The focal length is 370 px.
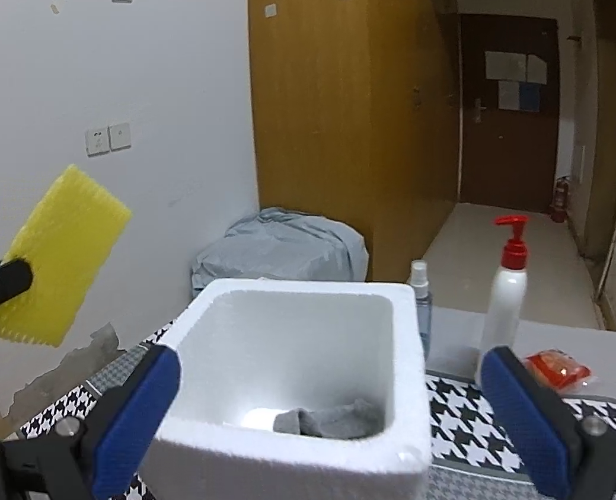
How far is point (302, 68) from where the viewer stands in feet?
4.629

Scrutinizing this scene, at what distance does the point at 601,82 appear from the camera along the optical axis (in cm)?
171.9

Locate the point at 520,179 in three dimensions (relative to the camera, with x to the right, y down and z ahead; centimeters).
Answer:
(219.0, -73.1, 324.7)

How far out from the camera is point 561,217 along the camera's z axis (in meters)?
2.945

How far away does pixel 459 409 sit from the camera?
0.345m

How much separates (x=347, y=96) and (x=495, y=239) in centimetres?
201.7

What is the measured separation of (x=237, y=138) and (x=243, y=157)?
0.324 feet

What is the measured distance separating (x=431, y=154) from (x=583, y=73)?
1770 millimetres

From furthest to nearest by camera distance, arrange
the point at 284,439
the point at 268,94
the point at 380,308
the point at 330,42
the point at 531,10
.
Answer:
the point at 531,10, the point at 268,94, the point at 330,42, the point at 380,308, the point at 284,439

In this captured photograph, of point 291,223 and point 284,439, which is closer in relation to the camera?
point 284,439

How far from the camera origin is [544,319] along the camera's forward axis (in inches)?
65.03

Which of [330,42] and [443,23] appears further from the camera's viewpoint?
[443,23]

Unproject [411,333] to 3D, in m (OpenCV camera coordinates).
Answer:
(0.067, 0.055, 0.227)

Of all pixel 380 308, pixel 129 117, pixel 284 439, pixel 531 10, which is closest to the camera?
pixel 284 439

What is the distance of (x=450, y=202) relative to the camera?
129.20 inches

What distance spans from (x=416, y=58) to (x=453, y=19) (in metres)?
1.630

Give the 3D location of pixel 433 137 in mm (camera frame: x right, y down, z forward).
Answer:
(880, -794, 2372)

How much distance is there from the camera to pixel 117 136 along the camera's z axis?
1059mm

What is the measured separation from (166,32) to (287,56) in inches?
21.43

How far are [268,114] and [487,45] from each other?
2.791m

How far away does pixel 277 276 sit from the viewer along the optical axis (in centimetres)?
123.2

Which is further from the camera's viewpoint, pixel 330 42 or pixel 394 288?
pixel 330 42

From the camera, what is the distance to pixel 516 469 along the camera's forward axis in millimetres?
256
